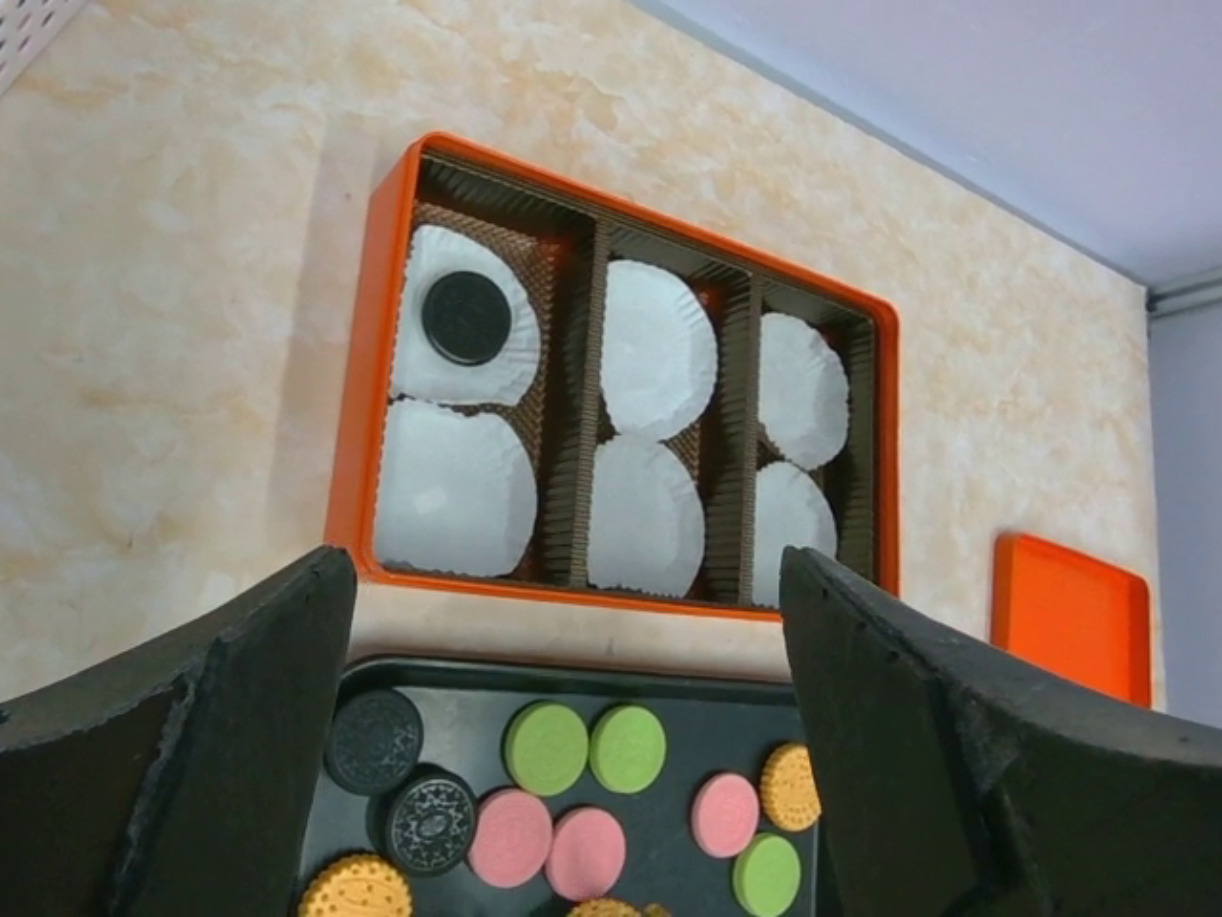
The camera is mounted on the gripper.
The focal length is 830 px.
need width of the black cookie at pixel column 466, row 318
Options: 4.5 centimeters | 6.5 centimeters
4.5 centimeters
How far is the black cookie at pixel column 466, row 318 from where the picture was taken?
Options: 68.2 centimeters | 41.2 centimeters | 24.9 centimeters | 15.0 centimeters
41.2 centimeters
